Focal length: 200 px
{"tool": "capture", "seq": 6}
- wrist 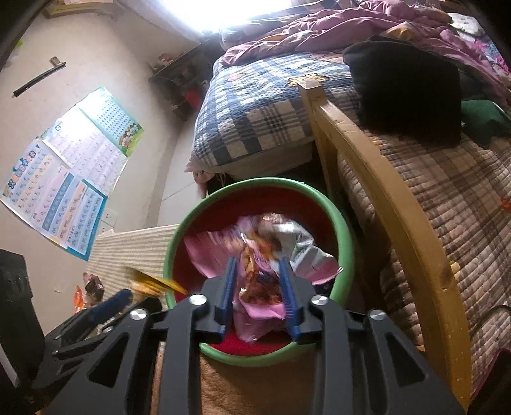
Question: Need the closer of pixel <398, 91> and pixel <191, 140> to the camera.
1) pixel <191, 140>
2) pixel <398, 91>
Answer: 2

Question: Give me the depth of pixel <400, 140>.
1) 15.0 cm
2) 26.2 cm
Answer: 2

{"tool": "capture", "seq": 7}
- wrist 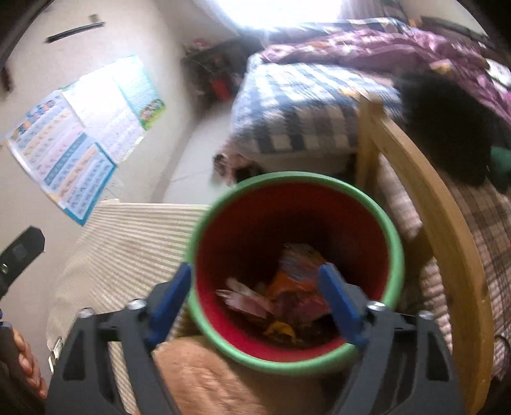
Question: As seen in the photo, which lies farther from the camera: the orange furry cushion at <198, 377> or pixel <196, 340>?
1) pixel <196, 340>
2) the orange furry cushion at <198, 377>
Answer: 1

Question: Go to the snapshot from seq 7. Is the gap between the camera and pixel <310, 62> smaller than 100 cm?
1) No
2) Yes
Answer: 2

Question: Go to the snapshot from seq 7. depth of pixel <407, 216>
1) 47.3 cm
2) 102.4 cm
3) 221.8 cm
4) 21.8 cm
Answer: 4

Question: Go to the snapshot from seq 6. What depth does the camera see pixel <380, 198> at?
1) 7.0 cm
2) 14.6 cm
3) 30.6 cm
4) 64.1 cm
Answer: 2

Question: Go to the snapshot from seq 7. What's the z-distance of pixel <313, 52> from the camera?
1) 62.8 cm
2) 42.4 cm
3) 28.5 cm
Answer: 1

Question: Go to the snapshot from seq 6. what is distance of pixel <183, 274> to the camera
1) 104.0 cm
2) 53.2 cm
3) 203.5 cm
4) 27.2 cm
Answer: 4

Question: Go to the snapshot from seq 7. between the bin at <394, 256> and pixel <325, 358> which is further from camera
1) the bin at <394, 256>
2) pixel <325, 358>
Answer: 1

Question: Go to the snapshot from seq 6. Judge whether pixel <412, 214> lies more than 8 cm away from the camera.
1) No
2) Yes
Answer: 2

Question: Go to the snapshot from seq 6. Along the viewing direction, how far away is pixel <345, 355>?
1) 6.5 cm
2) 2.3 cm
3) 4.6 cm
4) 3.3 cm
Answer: 3

